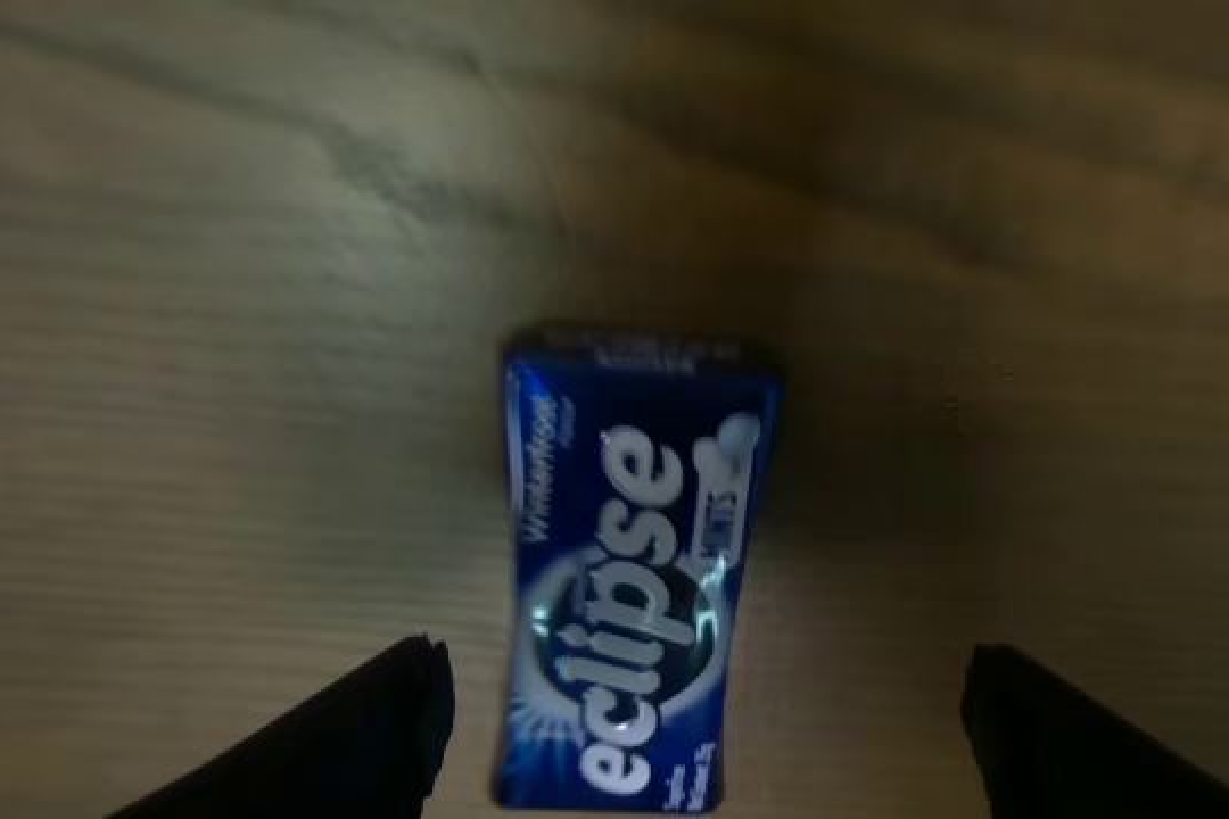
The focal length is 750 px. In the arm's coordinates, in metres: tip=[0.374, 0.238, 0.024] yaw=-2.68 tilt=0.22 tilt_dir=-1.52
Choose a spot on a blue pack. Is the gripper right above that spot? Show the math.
Blue pack: pixel (638, 567)
Where the gripper would land: (714, 602)
Error right in the image ≈ -0.011 m
Error up in the image ≈ 0.005 m
Image right, in the arm's axes = (cos(yaw), sin(yaw)) = (cos(-2.68), sin(-2.68)) = (-0.895, -0.445)
Image up, in the arm's axes = (-sin(yaw), cos(yaw)) = (0.445, -0.895)
Move = error right × image right + error up × image up = -0.011 × (-0.895, -0.445) + 0.005 × (0.445, -0.895) = (0.012, 0.000) m
New position = tip + move = (0.374, 0.238) + (0.012, 0.000) = (0.386, 0.238) m
Distance to move = √(0.012² + 0.000²) = 0.012 m
Lined up (within 0.02 m)? 0.012 < 0.02, so yes
